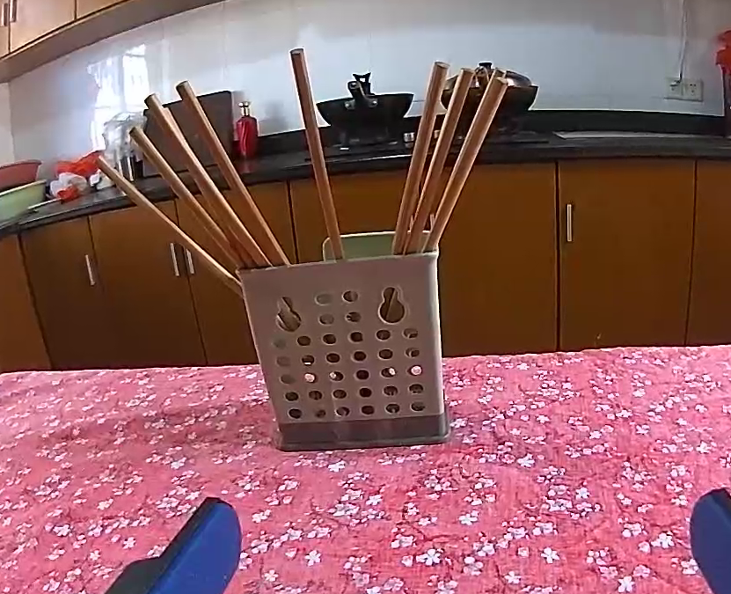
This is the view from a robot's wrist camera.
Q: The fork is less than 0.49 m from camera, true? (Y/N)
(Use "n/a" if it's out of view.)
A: n/a
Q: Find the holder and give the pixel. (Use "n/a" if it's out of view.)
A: (x=353, y=361)
